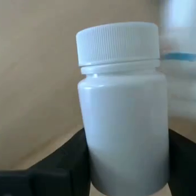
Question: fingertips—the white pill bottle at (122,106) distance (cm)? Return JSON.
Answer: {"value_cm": 4.3}

